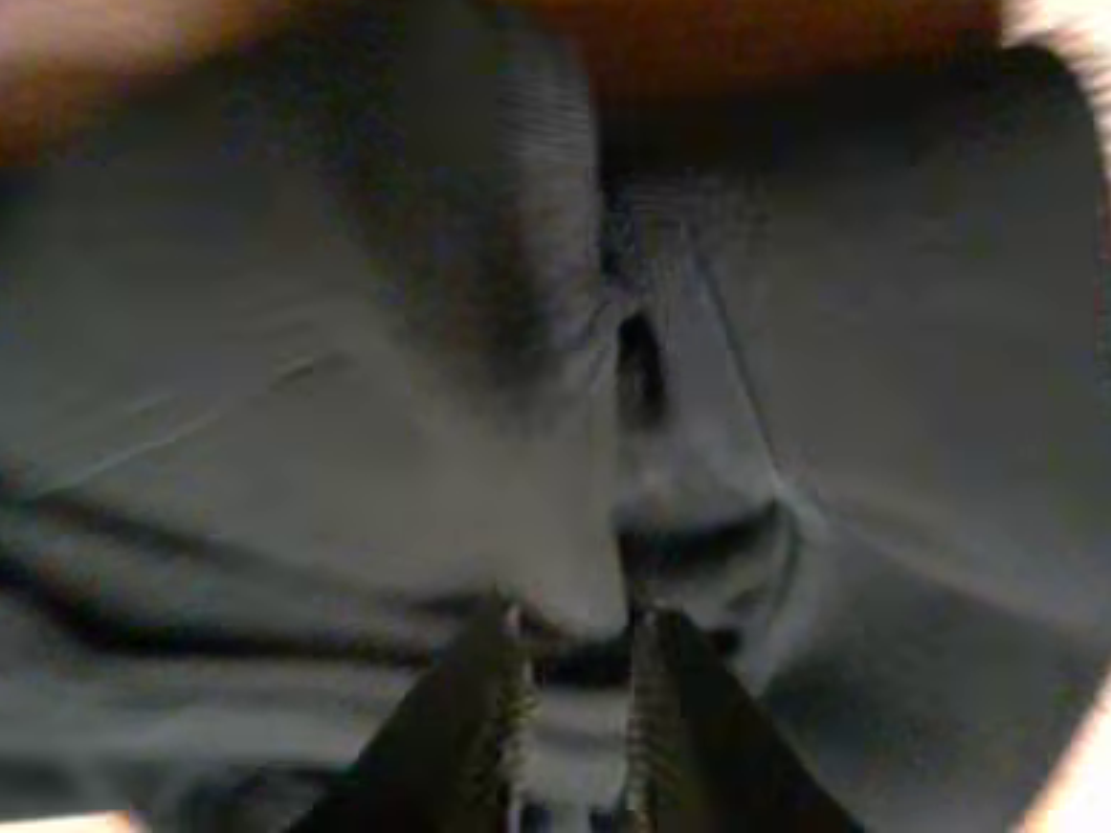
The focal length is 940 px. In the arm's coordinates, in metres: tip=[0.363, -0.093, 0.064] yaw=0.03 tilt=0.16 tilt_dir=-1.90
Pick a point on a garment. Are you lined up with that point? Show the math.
Garment: at (245, 374)
Where the gripper would land: (598, 392)
Gap right in the picture ≈ -0.049 m
Gap up in the picture ≈ 0.001 m
Picture right, in the arm's axes = (cos(yaw), sin(yaw)) = (cos(0.03), sin(0.03)) = (1.000, 0.030)
Picture up, in the arm's axes = (-sin(yaw), cos(yaw)) = (-0.030, 1.000)
Move = gap right · picture right + gap up · picture up = -0.049 · (1.000, 0.030) + 0.001 · (-0.030, 1.000) = (-0.049, 0.000) m
Goal = tip + move = (0.363, -0.093) + (-0.049, 0.000) = (0.314, -0.093) m
Distance to move = √((-0.049)² + 0.000²) = 0.049 m
Lined up (within 0.02 m)? 0.049 ≥ 0.02, so no
